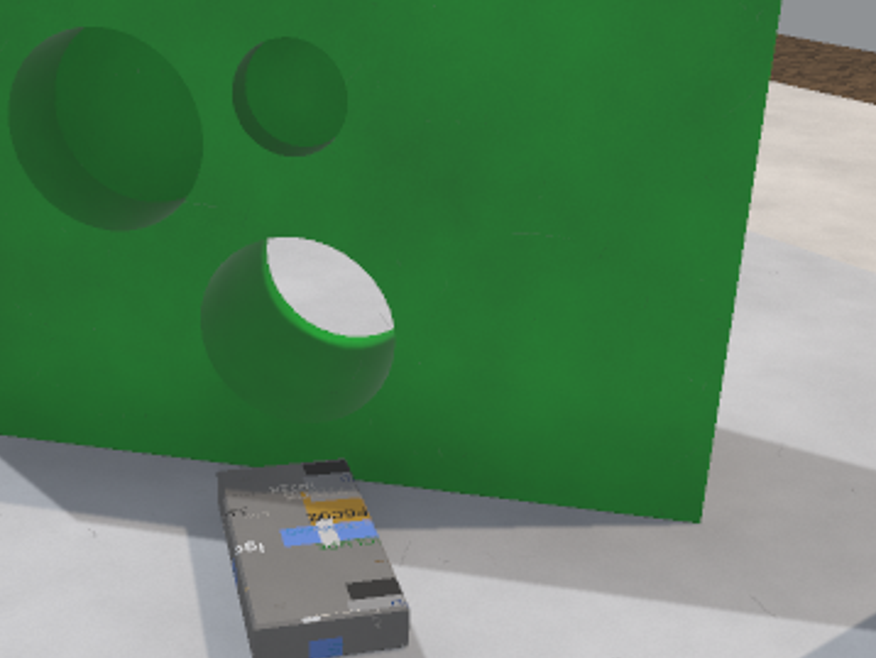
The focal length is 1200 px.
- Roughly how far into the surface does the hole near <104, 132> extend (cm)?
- around 3 cm
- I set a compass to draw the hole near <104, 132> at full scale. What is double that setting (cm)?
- around 5 cm
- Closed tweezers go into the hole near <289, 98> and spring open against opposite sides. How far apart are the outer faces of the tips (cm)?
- around 3 cm
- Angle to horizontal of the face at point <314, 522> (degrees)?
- around 0 degrees
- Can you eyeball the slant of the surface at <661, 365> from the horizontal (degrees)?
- around 90 degrees
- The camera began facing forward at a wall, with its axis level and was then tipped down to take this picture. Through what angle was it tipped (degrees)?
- around 23 degrees
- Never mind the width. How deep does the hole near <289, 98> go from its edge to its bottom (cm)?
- around 1 cm
